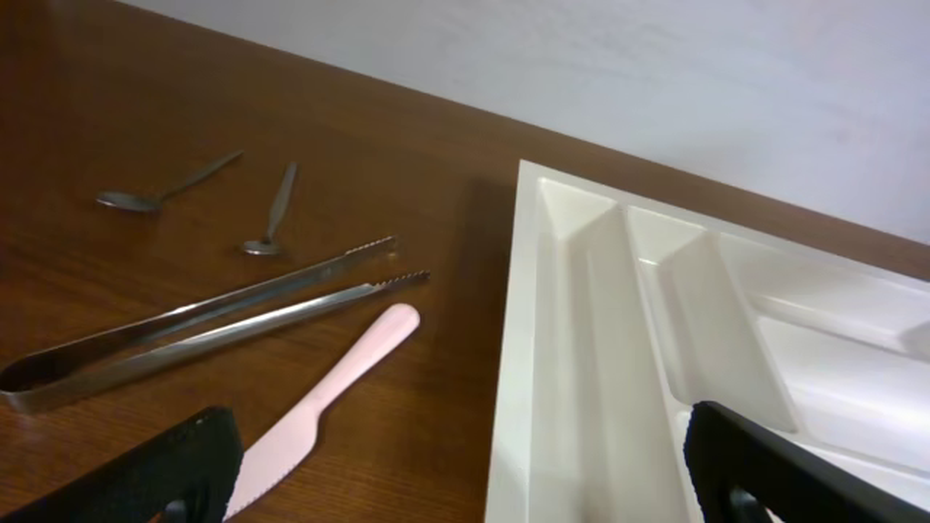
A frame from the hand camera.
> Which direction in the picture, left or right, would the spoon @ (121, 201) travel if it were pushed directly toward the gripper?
right
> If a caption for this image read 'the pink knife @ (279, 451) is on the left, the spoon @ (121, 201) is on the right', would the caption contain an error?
yes
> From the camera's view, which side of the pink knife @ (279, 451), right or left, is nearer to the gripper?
right
